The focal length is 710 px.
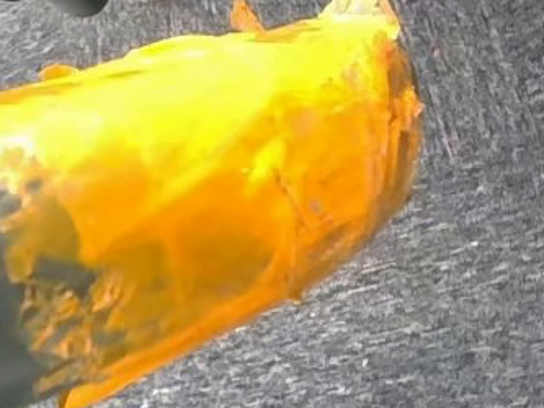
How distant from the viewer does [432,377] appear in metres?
0.590

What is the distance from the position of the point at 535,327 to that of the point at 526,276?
1.50 inches

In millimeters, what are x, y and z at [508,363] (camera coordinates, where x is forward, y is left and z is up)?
(570, -177, -119)

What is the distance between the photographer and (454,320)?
593 millimetres

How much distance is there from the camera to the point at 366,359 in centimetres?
61.4

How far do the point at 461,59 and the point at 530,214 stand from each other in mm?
148

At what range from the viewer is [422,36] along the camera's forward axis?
65.3 cm

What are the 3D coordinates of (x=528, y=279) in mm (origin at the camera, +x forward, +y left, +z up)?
(576, -195, -57)

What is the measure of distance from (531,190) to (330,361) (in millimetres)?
217

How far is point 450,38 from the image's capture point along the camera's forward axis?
0.641 m

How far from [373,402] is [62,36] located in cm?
56.0

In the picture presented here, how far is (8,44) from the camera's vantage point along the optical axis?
2.902ft

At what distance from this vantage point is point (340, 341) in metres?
0.625

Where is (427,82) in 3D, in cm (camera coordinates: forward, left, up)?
(64.2, -13.7, 11.0)

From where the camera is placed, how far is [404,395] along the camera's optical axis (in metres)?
0.596

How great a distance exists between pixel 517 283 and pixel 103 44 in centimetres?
52.0

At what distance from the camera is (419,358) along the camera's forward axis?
1.960 ft
